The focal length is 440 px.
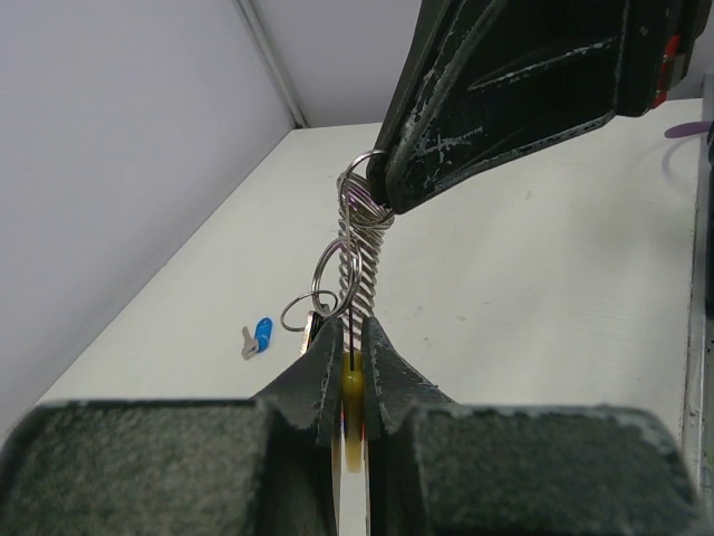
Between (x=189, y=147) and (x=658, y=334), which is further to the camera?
(x=189, y=147)

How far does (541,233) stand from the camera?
484 millimetres

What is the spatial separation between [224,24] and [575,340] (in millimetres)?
785

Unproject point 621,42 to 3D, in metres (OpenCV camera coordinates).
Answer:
(0.076, -0.066, 0.124)

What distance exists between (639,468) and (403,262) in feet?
1.641

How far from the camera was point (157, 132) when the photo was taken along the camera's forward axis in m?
0.710

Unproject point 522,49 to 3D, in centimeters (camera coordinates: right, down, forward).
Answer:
(4.7, -6.3, 12.2)

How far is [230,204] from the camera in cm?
79.0

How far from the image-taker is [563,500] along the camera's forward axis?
0.030m

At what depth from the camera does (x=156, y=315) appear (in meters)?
0.631

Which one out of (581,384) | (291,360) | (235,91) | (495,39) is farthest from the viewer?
(235,91)

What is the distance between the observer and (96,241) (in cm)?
64.9

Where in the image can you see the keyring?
[356,287]

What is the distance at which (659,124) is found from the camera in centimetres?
54.2

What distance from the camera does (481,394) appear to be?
0.379m

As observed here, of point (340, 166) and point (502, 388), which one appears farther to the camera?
point (340, 166)

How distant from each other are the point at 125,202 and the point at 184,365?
0.304m

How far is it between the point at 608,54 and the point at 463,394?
31.2cm
